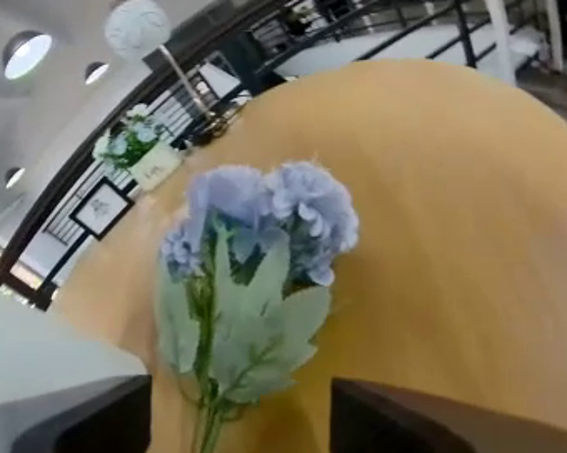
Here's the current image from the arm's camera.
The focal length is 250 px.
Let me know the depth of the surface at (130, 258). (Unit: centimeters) 36
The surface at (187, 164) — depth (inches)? 21
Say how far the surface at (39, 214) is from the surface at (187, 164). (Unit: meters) 0.71
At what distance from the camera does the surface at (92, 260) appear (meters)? 0.49
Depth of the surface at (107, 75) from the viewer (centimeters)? 386
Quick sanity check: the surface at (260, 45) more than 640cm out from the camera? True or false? false
